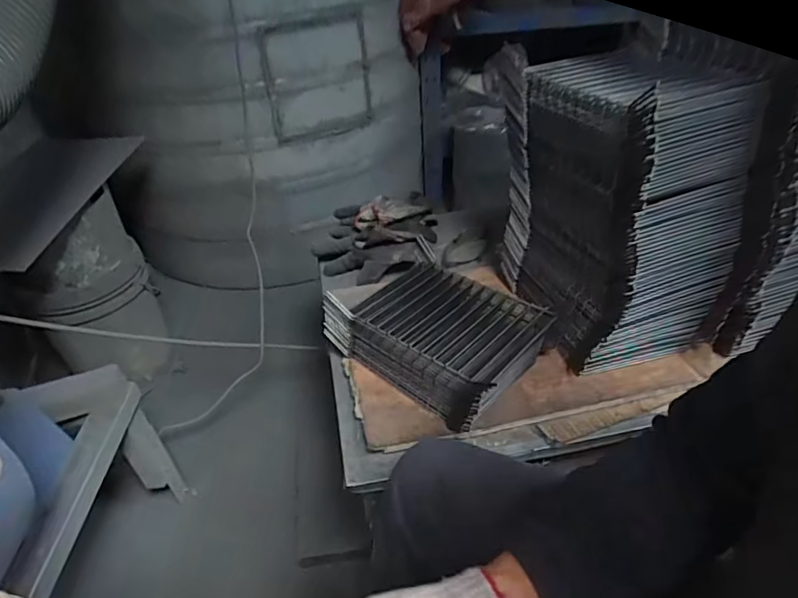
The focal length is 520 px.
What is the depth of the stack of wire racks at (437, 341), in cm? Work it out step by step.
Edge pixels: (328, 290), (490, 402)
Real size ≈ 30.4 cm
Apparent size = √((490 − 328)² + (402 − 290)²) = 197 px
Depth = focal length × real size ÷ apparent size = 520 × 30.4 ÷ 197 = 80.2 cm
